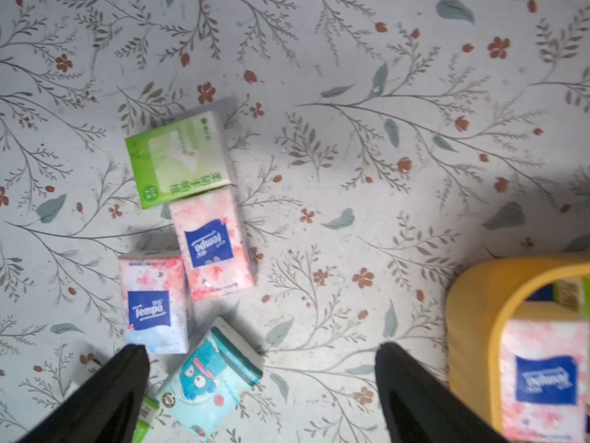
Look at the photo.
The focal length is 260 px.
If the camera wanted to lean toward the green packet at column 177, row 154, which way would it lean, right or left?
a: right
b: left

b

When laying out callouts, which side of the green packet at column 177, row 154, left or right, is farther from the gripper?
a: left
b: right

a

